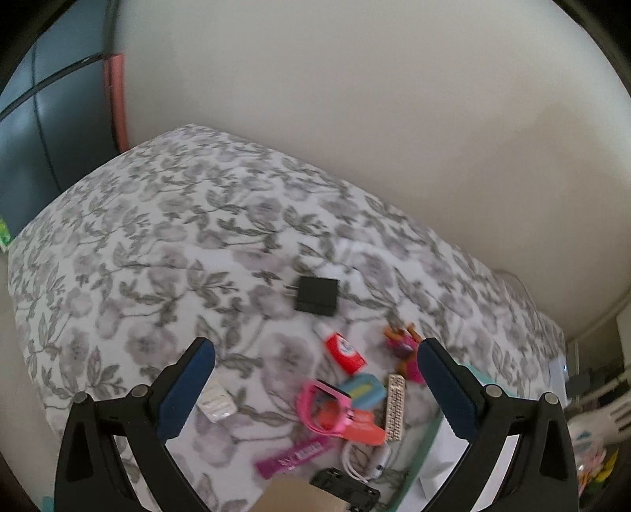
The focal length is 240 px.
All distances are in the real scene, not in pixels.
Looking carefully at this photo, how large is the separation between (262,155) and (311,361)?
472mm

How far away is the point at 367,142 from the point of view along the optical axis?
0.45m

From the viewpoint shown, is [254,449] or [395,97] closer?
[254,449]

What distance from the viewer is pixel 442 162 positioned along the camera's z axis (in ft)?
1.29

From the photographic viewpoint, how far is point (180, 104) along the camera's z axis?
0.63m

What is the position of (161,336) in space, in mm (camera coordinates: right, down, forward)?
(-183, 79, 241)

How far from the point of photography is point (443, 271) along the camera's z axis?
39.1 cm

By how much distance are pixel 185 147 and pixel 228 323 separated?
514mm

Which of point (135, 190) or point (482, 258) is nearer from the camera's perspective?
point (135, 190)

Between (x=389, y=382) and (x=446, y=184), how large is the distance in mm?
388

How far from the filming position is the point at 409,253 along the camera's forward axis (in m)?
0.40

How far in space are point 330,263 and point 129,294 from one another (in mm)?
292

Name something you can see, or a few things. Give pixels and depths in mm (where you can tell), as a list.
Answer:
- purple bar [294, 459]: 185 mm
- red tube [344, 352]: 257 mm
- pink watch [323, 407]: 217 mm
- black charger [316, 295]: 287 mm
- black toy car [345, 486]
- patterned strip [395, 405]: 231 mm

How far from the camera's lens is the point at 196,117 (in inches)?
24.87

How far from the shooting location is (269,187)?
0.45 metres

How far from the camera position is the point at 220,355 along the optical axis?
247mm

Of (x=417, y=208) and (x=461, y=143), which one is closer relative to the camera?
(x=461, y=143)

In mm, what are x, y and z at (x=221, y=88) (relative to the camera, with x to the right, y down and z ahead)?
(-275, -538, 523)
